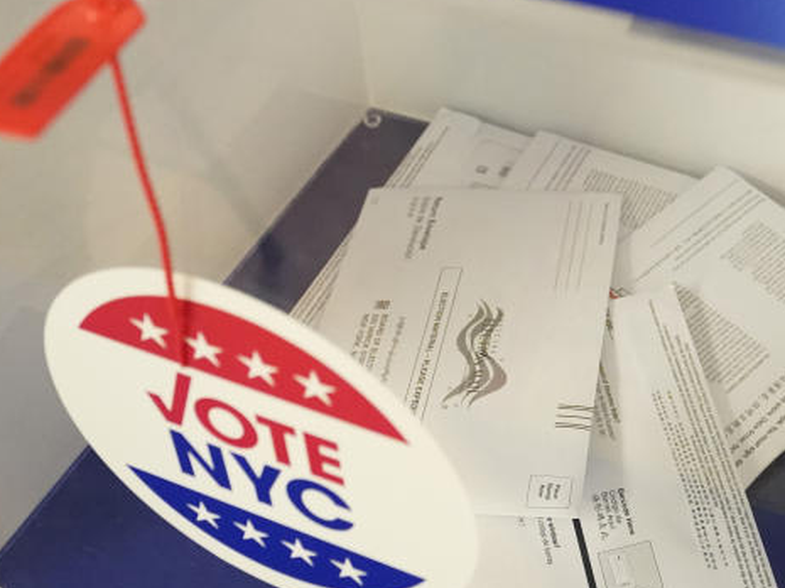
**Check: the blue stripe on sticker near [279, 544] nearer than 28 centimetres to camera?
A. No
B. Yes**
A

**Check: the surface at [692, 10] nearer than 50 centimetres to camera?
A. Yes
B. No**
A

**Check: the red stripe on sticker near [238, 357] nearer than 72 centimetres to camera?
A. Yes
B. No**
A

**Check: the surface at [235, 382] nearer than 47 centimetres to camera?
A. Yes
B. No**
A

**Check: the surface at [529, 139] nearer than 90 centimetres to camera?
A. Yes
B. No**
A

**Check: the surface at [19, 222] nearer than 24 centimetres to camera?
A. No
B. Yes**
A

